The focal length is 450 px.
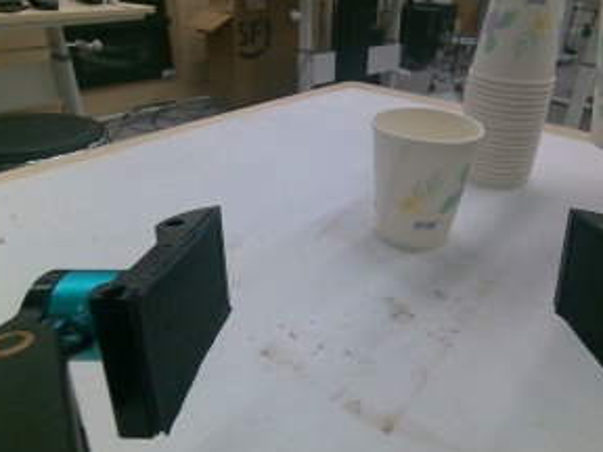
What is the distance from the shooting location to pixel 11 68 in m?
1.692

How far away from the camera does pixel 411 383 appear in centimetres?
20.4

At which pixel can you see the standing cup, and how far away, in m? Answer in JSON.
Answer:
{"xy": [426, 176], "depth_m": 0.269}

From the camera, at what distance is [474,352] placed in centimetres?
22.0

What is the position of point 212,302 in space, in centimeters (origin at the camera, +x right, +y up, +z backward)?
(-1.9, -1.6, -10.0)

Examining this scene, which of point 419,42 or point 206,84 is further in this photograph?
point 419,42

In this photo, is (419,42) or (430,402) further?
(419,42)

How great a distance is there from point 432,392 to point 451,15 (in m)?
3.621

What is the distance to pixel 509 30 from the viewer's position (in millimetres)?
333

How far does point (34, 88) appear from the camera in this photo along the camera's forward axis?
5.807 feet

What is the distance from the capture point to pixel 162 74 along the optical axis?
2630mm

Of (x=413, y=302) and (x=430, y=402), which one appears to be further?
(x=413, y=302)

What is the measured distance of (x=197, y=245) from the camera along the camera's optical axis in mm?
93

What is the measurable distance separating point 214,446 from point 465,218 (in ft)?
0.806

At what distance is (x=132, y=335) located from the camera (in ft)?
0.234

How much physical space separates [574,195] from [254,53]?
231.8 cm

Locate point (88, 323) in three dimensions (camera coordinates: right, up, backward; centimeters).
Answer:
(-3.5, -1.6, -7.9)

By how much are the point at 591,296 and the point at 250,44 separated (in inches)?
100.67
